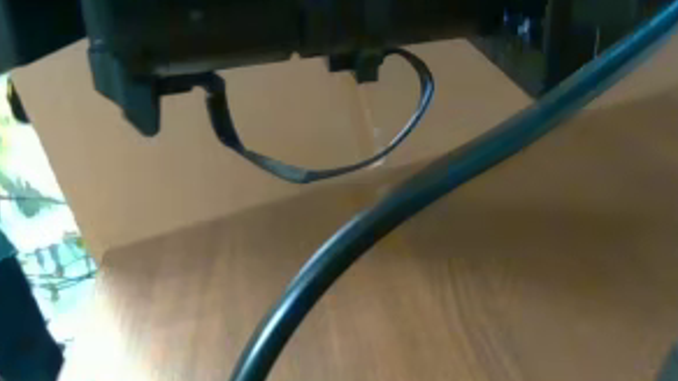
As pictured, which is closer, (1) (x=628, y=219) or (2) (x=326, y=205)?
(1) (x=628, y=219)

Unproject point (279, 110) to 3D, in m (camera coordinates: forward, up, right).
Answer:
(0.944, 0.099, -0.076)

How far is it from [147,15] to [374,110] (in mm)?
781

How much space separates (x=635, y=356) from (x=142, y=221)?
2.054 feet

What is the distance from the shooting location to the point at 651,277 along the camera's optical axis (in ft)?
2.127

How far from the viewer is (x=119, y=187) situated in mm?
953

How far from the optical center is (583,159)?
2.893ft

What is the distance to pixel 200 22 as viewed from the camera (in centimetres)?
19.2

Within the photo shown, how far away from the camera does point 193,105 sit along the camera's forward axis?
92.6 cm

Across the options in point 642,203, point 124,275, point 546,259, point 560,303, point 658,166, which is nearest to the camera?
point 560,303

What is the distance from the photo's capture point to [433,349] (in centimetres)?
62.6

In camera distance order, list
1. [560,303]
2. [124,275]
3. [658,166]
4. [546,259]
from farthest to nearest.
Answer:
[124,275] → [658,166] → [546,259] → [560,303]

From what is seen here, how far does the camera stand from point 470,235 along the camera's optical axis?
0.786 m

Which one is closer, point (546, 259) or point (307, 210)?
point (546, 259)

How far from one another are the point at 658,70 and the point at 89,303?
2.433 ft

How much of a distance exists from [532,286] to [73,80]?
0.577 m

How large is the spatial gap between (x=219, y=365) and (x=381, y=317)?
6.03 inches

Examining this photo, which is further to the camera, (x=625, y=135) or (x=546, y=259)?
(x=625, y=135)

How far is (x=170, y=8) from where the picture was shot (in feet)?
0.621

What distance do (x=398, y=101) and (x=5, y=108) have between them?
182.6 cm

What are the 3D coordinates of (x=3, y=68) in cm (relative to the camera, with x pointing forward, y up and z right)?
(20.3, 3.5, -9.4)

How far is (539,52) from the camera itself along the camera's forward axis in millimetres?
197

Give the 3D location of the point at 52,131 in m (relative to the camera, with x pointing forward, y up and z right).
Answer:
(0.914, 0.076, -0.361)
